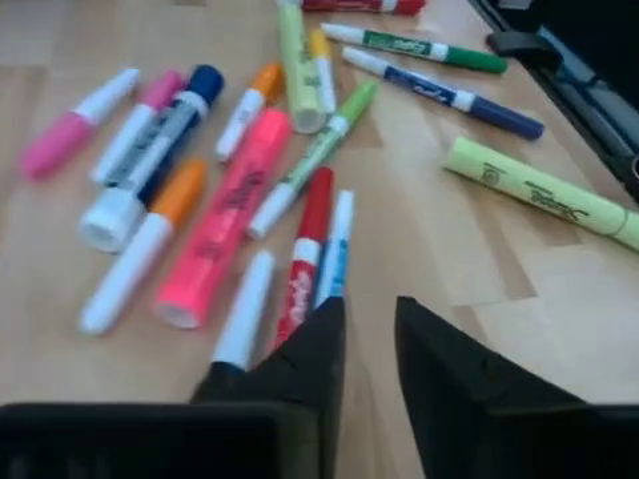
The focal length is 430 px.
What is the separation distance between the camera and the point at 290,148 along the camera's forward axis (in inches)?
8.89

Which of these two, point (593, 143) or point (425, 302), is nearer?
point (425, 302)

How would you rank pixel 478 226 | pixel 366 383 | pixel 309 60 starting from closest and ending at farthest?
pixel 366 383 < pixel 478 226 < pixel 309 60

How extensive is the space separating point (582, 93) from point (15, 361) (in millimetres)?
367

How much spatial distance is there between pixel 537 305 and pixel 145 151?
0.607ft

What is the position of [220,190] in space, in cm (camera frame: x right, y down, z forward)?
(-4.2, -2.1, 18.6)

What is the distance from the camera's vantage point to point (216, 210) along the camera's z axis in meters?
0.18

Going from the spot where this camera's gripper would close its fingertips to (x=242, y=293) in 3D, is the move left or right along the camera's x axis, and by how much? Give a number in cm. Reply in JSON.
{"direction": "left", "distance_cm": 4.2}

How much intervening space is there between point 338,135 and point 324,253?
77mm

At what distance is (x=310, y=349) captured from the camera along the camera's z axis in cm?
7.5

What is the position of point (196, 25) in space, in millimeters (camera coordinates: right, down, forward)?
(-81, -141, 287)

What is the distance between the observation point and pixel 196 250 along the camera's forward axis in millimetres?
160

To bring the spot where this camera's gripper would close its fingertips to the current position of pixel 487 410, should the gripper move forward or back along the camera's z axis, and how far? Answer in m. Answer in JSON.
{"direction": "back", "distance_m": 0.052}

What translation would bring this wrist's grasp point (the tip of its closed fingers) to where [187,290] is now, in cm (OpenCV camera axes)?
(-5.9, -0.2, 4.2)

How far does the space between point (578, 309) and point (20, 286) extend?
8.93 inches

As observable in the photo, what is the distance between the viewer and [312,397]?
0.06m

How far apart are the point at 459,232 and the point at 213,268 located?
4.61 inches

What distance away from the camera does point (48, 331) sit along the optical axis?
15.0cm

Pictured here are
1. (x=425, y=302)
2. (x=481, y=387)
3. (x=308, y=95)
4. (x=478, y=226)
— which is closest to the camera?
(x=481, y=387)

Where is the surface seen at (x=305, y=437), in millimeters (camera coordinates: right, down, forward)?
(-1, 21, 45)

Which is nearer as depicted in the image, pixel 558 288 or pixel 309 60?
pixel 558 288

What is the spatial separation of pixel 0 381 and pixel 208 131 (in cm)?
14.0

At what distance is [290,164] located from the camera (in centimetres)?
21.9

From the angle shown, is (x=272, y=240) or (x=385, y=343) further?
(x=272, y=240)

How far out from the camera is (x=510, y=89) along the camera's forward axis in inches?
11.72

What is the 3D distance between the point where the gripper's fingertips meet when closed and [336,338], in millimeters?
30

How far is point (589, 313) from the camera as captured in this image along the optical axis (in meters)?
0.19
